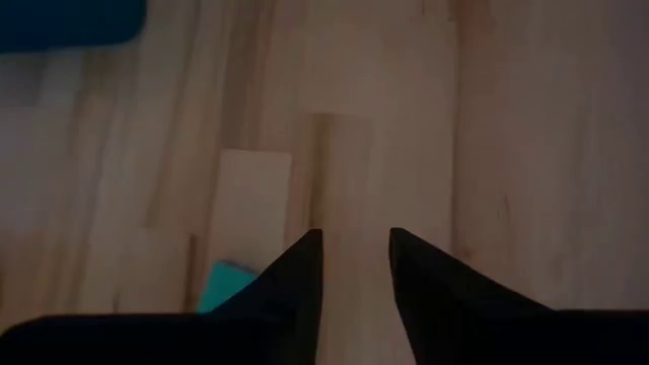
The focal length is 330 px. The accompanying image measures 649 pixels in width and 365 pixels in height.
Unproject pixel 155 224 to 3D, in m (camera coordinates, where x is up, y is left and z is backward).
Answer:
(-0.022, 0.097, -0.185)

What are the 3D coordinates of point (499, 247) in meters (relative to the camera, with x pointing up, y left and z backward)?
(-0.034, -0.094, -0.178)

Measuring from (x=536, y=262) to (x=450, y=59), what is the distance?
0.12 m

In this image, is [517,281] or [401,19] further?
[401,19]

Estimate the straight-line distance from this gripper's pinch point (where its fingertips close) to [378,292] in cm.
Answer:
7.9

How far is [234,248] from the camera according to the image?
182 millimetres

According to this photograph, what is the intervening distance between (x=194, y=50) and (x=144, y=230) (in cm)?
11.2

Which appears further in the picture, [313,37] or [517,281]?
[313,37]

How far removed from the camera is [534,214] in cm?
18.0

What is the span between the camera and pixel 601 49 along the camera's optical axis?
0.19 m

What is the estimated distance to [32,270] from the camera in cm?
18.4

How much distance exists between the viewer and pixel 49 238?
0.610 feet

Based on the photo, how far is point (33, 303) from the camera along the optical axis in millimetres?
181

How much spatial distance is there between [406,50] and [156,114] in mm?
154

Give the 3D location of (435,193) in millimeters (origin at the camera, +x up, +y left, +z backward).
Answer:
(-4, -61, -183)

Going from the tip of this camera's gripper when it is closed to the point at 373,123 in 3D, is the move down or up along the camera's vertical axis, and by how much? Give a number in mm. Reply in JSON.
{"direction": "up", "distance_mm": 55}

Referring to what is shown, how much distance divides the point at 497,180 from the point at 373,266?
0.276 ft

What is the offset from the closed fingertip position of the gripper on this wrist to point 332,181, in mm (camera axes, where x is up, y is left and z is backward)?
(21, 7, -76)

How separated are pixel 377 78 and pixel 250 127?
0.08m

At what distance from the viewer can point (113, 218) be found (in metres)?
0.19

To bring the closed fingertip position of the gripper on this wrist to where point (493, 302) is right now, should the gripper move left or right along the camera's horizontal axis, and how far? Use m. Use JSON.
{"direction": "right", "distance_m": 0.020}

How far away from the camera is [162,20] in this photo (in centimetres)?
20.4

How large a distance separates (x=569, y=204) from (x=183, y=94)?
0.23 m

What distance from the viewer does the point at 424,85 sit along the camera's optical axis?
7.57 inches
